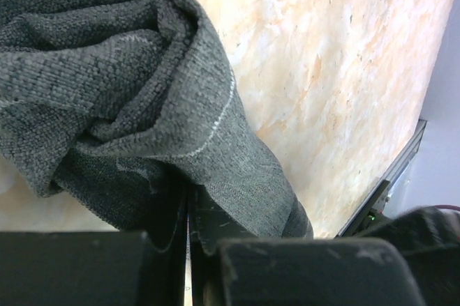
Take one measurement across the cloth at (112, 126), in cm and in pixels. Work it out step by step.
Real span ≈ 8.0 cm
Edges: (43, 196), (212, 26)
Span in the image = √((212 - 43)² + (196 - 26)²) = 240 px
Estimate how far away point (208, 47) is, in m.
0.092
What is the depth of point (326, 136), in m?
0.285
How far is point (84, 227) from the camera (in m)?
0.129
